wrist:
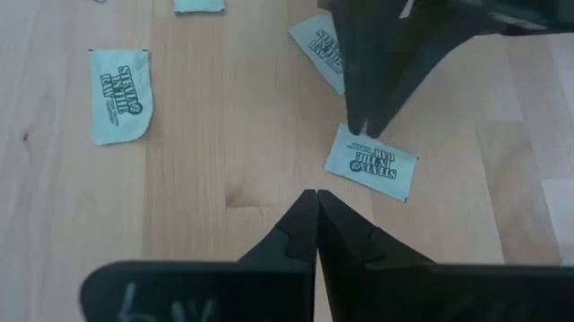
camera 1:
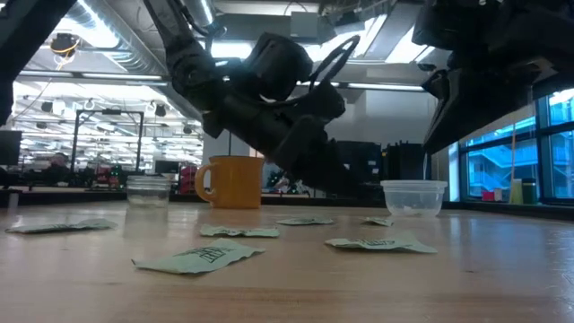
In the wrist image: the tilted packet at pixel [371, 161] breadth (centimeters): 3.3
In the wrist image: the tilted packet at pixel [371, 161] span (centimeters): 6.1
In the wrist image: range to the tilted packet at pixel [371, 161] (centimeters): 19.8
